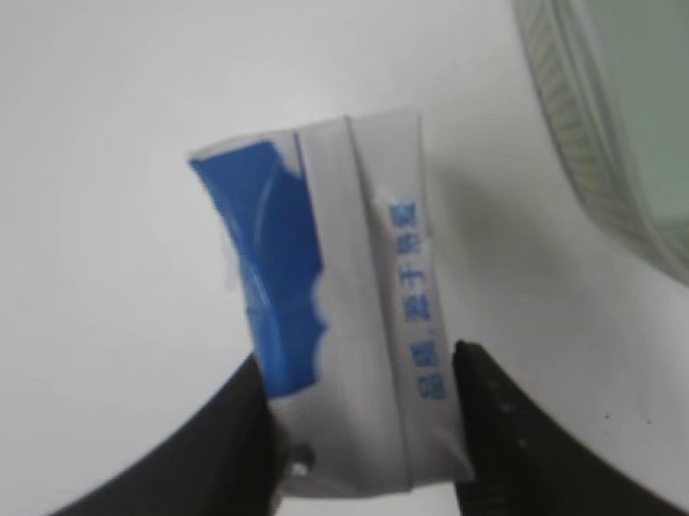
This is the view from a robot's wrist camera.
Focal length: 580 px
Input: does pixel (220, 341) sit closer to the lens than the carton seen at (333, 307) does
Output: No
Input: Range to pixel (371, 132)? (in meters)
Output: 0.093 m
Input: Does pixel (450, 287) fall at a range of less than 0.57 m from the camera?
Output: Yes
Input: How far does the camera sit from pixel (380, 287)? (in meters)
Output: 0.095 m
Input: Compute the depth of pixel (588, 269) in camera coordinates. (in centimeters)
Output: 23.9 cm
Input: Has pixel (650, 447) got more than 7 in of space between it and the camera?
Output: Yes
